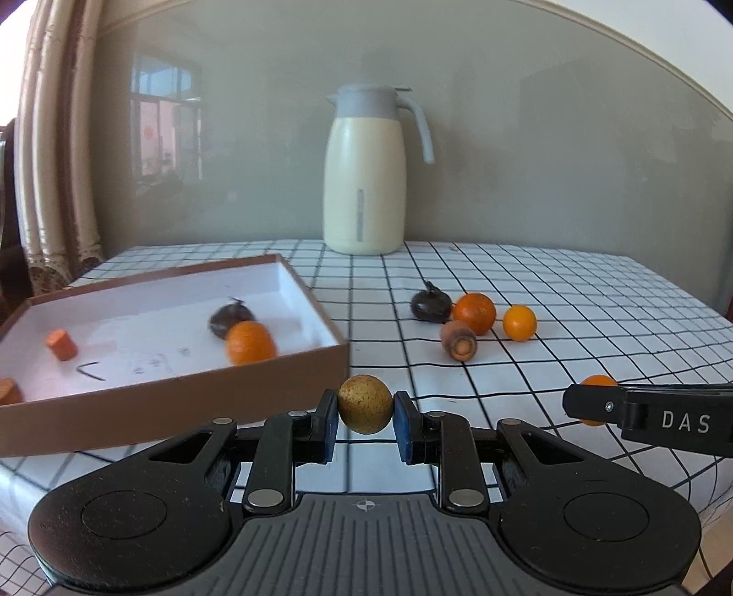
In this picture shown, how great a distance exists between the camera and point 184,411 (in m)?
0.183

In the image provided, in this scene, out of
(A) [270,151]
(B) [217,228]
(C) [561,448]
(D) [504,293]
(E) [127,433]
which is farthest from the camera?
(B) [217,228]

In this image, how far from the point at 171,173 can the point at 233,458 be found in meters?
0.670

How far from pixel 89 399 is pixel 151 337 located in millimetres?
147

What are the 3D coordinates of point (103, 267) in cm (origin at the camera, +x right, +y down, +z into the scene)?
(-47.5, -8.7, 47.9)

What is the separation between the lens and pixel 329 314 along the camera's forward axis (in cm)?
35.3

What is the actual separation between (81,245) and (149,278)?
424 millimetres

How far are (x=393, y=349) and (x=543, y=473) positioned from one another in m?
0.234

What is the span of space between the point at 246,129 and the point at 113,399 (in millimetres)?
550

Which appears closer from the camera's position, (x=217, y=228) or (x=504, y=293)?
(x=504, y=293)

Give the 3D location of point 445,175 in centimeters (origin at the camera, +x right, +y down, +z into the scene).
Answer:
(14.4, -26.0, 58.7)

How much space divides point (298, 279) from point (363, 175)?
0.784 feet

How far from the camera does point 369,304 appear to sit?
14.74 inches

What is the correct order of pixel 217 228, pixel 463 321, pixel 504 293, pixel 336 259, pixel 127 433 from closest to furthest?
pixel 127 433 < pixel 463 321 < pixel 504 293 < pixel 336 259 < pixel 217 228

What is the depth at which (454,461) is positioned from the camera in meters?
0.075

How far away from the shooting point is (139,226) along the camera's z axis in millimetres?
595

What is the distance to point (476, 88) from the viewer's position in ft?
1.689

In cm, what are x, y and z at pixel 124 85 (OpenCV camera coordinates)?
(-51.1, -48.7, 45.9)

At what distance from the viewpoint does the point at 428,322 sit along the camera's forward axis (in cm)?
34.0

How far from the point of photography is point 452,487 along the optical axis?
0.211 feet

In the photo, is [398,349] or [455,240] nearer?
[398,349]

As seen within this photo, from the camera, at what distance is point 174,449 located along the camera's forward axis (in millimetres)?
75
